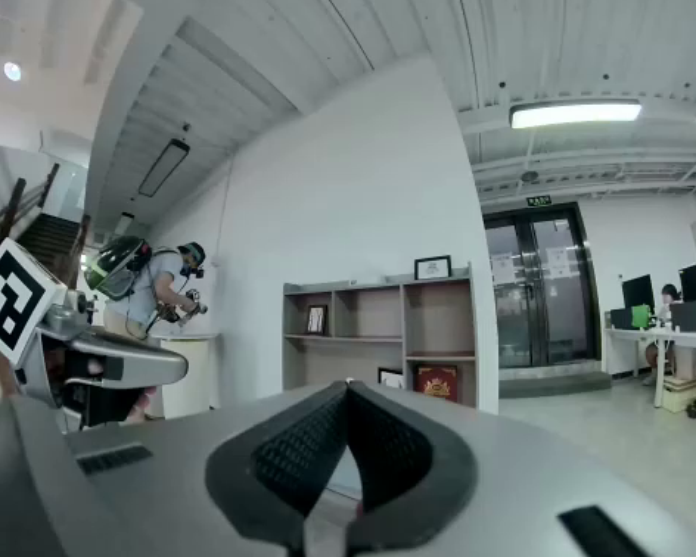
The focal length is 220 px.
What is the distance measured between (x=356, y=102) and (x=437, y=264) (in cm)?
126.0

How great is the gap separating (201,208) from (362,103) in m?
2.037

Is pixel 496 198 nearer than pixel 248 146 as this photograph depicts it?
No

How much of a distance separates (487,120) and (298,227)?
1.845m

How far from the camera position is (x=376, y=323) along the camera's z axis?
98.3 cm

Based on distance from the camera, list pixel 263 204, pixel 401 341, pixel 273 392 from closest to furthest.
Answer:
pixel 401 341
pixel 273 392
pixel 263 204

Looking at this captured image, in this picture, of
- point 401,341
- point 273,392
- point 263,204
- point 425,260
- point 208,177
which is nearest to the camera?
point 401,341

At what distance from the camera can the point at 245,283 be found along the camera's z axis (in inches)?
59.63

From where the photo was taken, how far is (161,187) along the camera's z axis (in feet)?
8.052

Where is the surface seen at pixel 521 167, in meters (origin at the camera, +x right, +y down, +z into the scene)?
(1.929, -1.242, 1.945)

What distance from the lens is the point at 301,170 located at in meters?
1.415

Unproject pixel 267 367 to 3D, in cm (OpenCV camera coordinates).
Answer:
(-49.5, 55.0, 127.7)

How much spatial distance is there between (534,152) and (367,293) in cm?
253.9

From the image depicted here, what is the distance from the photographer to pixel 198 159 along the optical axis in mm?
2120

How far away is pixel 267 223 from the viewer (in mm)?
1492

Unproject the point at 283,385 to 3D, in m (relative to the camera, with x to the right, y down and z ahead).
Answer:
(-0.321, 0.535, 1.030)

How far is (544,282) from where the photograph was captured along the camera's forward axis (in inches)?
101.61

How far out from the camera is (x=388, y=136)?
3.642ft

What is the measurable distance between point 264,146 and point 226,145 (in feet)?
2.183

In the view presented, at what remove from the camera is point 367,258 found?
1054 mm

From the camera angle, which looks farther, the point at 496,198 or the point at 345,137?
the point at 496,198

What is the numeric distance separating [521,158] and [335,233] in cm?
232.9

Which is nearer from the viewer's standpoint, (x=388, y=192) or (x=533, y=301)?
(x=388, y=192)
